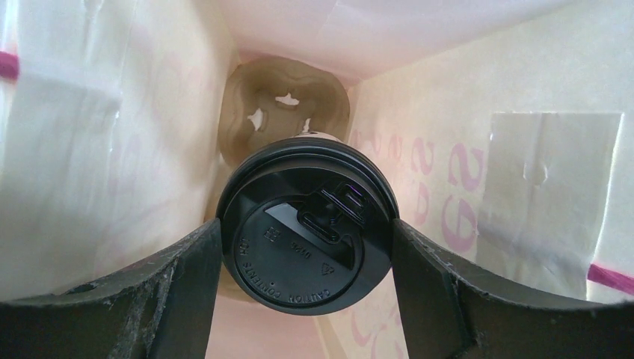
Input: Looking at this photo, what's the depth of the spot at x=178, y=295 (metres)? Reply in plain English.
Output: Close to 0.090 metres.
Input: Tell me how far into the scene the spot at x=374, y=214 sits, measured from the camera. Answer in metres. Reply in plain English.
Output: I'd say 0.132 metres.
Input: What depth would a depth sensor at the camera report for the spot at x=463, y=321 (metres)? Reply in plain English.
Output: Somewhere near 0.075 metres.
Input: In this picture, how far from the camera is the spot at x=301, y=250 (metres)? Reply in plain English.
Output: The spot at x=301, y=250 sits about 0.136 metres away.
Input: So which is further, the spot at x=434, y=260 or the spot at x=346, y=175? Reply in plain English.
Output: I think the spot at x=346, y=175.
